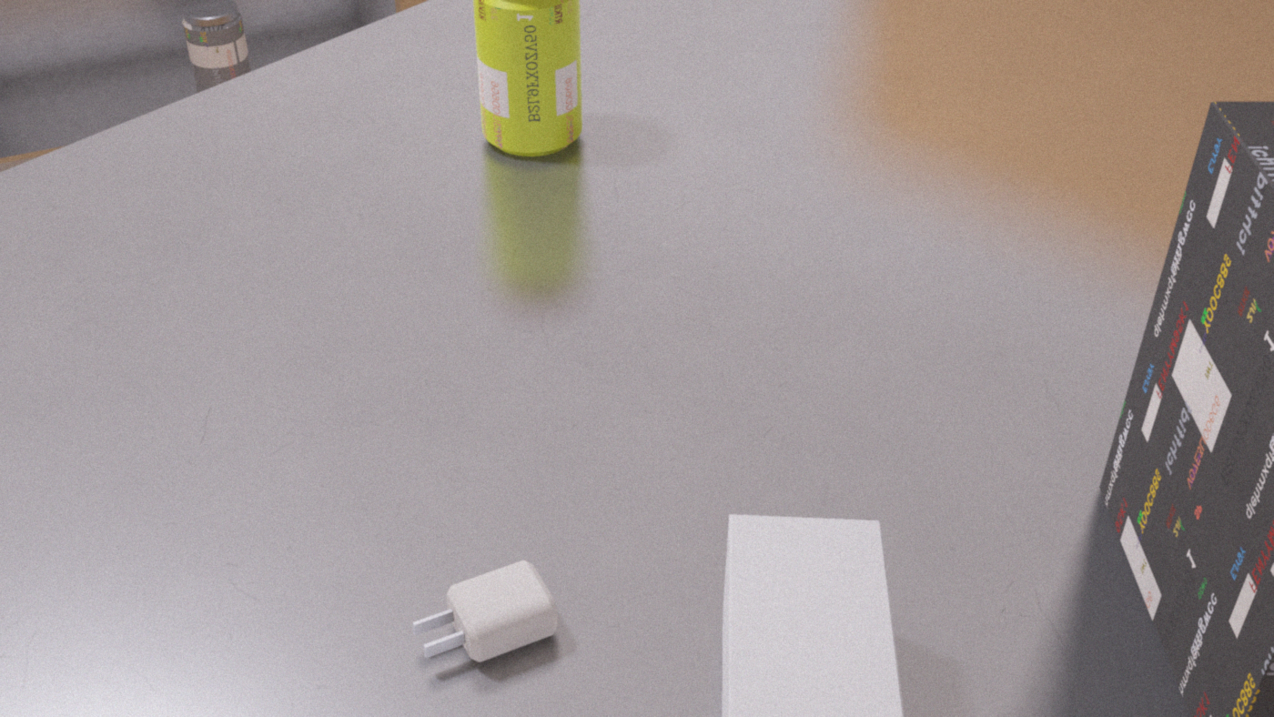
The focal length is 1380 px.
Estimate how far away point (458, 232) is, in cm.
80.1
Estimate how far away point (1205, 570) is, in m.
0.52
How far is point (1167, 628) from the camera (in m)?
0.56
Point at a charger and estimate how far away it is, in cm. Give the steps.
Pixel: (494, 613)
Edges: (469, 578), (498, 654)
Apparent span = √((498 - 469)² + (654 - 578)²) = 81 px
True span ≈ 3.3 cm
Depth = focal length × true span / apparent span = 1380 × 3.3 / 81 = 56.2 cm
